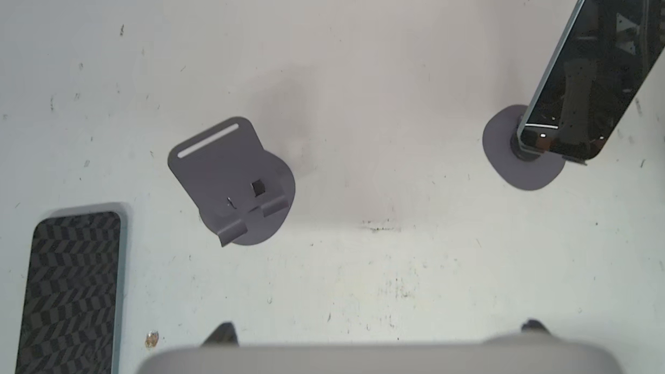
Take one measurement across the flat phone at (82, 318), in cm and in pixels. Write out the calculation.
Physical size ≈ 7.9 cm
Edges: (22, 312), (122, 322)
Size in the image = √((122 − 22)² + (322 − 312)²) = 100 px
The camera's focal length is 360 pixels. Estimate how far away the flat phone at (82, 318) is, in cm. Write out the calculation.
Depth = focal length × physical size ÷ size in the image = 360 × 7.9 ÷ 100 = 28.4 cm
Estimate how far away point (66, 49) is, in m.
0.372
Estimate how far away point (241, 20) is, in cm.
40.0
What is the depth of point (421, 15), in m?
0.421
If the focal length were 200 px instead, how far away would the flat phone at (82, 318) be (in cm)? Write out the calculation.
Depth = focal length × physical size ÷ size in the image = 200 × 7.9 ÷ 100 = 15.8 cm
